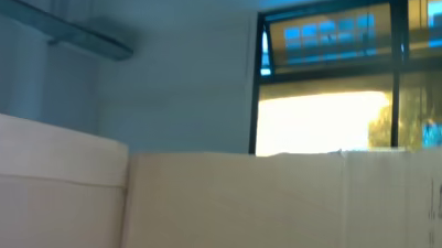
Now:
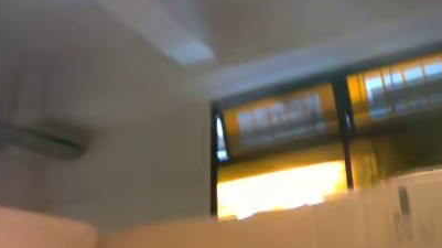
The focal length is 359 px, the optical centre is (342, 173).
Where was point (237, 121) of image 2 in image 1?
[284, 37]
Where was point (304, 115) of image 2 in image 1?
[356, 37]
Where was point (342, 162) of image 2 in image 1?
[389, 95]
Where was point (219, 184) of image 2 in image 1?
[261, 103]
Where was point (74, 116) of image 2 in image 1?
[123, 15]
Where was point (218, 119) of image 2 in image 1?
[264, 32]
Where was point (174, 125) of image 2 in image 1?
[220, 34]
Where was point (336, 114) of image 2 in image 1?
[391, 39]
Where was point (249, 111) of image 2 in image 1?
[297, 27]
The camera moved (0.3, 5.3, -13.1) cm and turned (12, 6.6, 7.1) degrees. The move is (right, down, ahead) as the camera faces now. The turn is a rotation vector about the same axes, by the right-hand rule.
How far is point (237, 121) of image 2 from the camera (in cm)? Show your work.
In image 1: (284, 37)
Lens distortion: small
Without the rotation = (284, 37) rotated by (-12, -6.6, -7.1) degrees = (233, 126)
Parallax in y = 126 - 121 = 5 px, too small to triangulate
Estimated depth ~ 337.1 cm
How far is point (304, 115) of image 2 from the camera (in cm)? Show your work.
In image 1: (356, 37)
Lens distortion: small
Without the rotation = (356, 37) rotated by (-12, -6.6, -7.1) degrees = (303, 119)
Parallax in y = 119 - 115 = 4 px, too small to triangulate
Estimated depth ~ 319.0 cm
